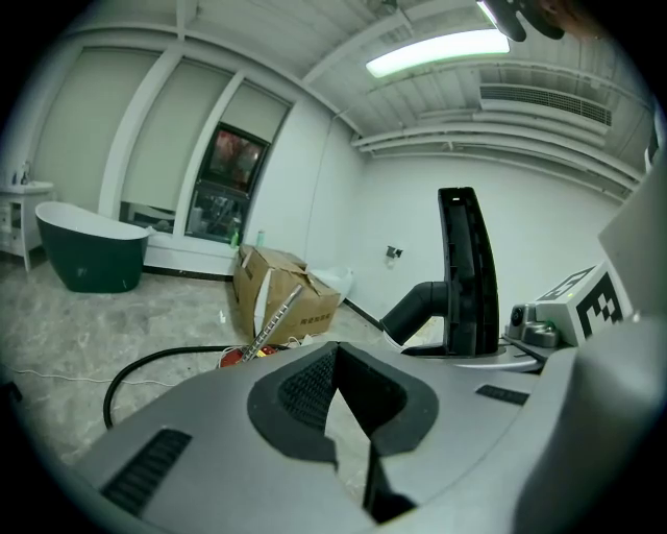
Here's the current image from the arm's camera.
How far is the spot at pixel (321, 224) from me, looking through this camera (inches)? Leave out the unit. Answer: 92.5
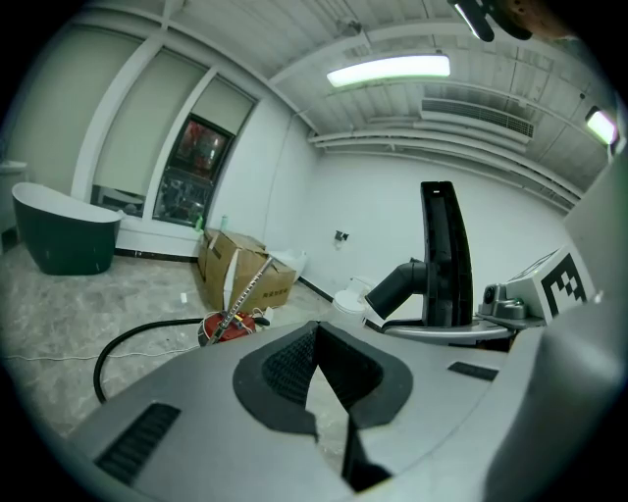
How far is the spot at pixel (267, 275) from me, looking through this camera (inches)? Leave out the unit. Answer: 52.0
